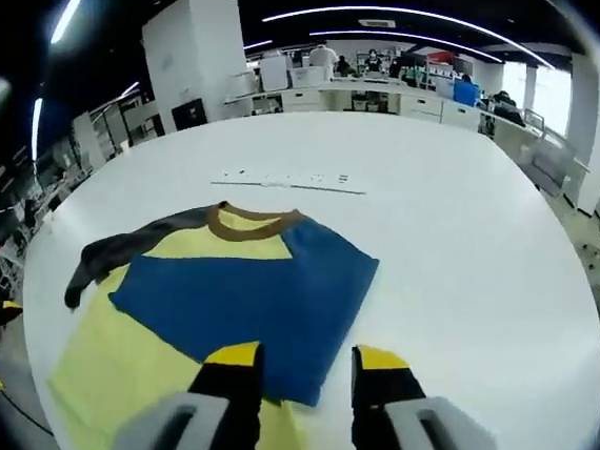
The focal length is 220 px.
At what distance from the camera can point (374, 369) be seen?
73mm

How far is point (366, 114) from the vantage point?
2.299 ft

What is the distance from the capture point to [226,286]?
20.2 centimetres

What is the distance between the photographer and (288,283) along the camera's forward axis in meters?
0.201

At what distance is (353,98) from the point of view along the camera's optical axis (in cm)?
388.7

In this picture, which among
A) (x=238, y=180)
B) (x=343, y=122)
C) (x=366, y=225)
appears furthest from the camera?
(x=343, y=122)

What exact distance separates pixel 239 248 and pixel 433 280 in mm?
215

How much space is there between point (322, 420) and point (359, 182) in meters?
0.317

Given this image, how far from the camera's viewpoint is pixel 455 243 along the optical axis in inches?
8.66

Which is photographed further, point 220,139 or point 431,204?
point 220,139

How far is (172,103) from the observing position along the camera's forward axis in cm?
222.6

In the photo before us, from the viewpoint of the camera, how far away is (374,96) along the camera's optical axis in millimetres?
3694

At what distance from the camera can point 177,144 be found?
2.468 feet

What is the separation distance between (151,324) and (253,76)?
2.661 m

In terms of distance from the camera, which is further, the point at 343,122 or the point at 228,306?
the point at 343,122

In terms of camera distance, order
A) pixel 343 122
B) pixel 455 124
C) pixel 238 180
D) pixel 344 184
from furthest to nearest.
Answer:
1. pixel 455 124
2. pixel 343 122
3. pixel 238 180
4. pixel 344 184

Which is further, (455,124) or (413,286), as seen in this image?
(455,124)

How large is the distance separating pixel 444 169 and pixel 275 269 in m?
0.370

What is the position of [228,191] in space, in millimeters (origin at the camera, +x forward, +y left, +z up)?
(370, 123, 59)

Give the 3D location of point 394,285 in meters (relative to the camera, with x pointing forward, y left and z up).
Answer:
(0.194, -0.091, -0.057)

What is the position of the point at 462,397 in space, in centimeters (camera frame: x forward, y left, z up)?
(9.6, -12.8, -13.1)

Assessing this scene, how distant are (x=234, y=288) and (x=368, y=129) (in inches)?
21.11

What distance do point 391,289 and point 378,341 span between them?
5.4cm
